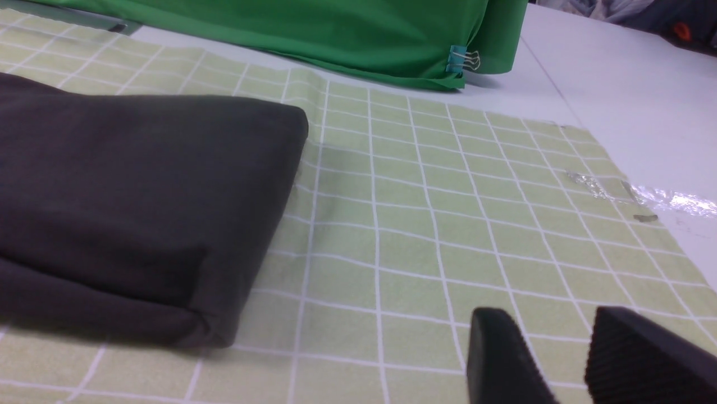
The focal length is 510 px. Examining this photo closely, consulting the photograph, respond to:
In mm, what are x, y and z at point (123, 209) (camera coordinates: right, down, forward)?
(-132, 4, 290)

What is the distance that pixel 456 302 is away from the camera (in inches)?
13.20

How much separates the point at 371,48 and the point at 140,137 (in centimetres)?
37.7

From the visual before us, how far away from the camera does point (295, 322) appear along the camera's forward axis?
0.294 meters

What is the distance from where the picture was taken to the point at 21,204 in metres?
0.274

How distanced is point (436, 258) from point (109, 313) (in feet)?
0.700

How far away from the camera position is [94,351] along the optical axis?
25.4 cm

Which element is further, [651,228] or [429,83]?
[429,83]

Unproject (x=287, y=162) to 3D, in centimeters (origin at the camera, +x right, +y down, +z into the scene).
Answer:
(-5.3, -3.0, 38.4)

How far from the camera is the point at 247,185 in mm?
333

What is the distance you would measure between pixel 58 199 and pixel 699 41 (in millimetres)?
1488

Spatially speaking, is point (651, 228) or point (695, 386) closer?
point (695, 386)

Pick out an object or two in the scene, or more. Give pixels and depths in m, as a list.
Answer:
- bare white table (628, 95): 0.814 m

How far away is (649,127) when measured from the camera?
0.705 m

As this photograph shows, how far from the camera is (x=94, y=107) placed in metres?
0.380

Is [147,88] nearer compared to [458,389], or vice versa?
[458,389]

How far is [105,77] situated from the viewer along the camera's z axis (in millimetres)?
507

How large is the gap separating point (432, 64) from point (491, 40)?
8.9 cm
